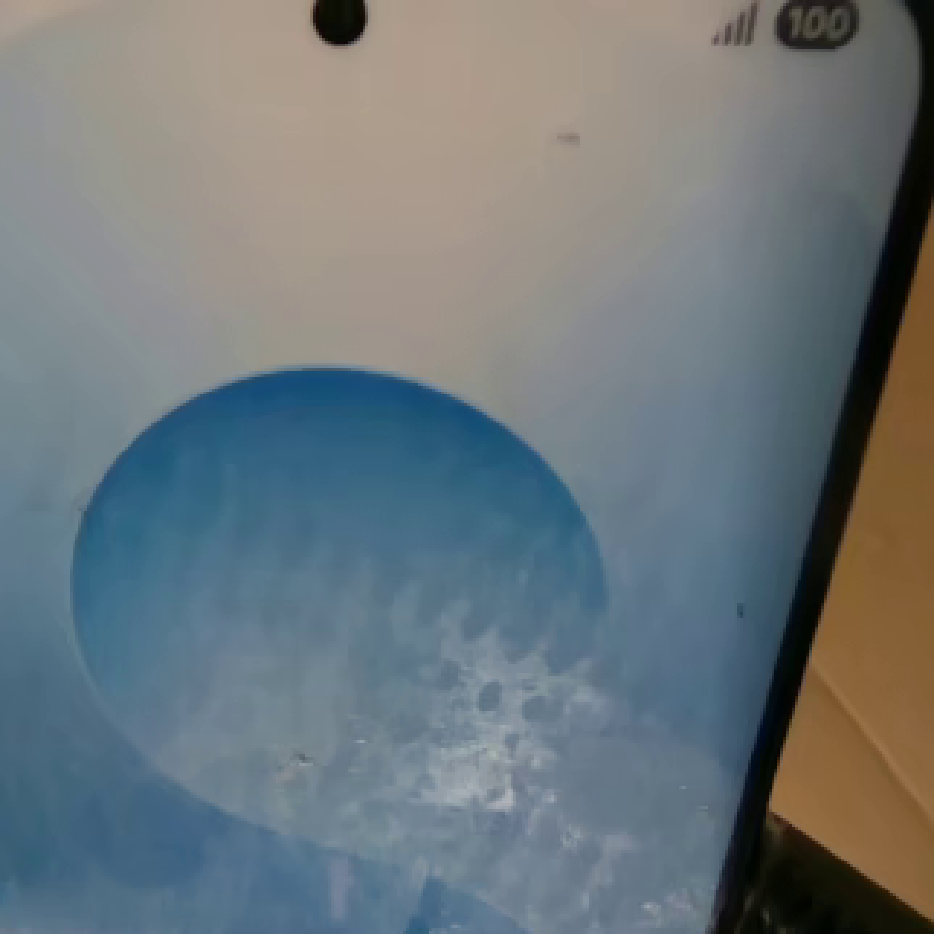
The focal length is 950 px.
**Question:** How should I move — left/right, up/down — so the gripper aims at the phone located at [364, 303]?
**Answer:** Translate 2 millimeters right and 56 millimeters up.

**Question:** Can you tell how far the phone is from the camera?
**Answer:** Approximately 69 millimeters.

